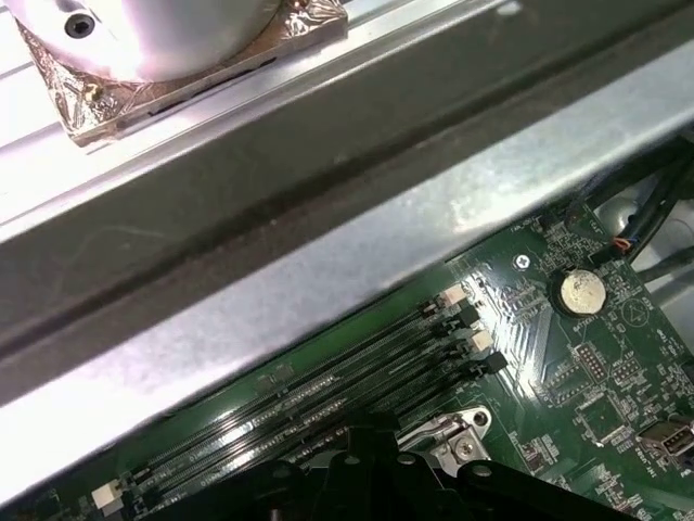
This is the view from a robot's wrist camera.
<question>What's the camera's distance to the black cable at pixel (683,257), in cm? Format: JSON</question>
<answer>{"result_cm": 21.2}</answer>
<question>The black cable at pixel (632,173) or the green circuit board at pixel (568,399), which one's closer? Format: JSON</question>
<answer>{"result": "green circuit board"}</answer>
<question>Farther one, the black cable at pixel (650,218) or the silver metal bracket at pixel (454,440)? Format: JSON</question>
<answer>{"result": "black cable"}</answer>
